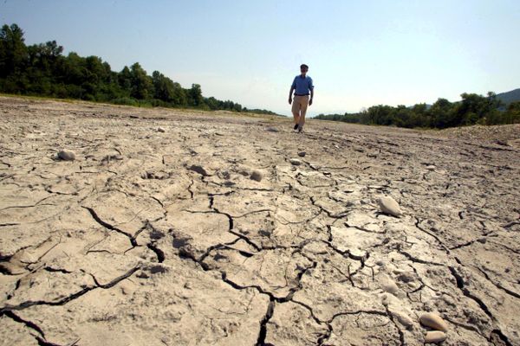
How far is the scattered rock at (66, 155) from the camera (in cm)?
270.5
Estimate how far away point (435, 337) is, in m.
1.183
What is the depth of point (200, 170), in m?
2.822
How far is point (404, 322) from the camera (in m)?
1.267
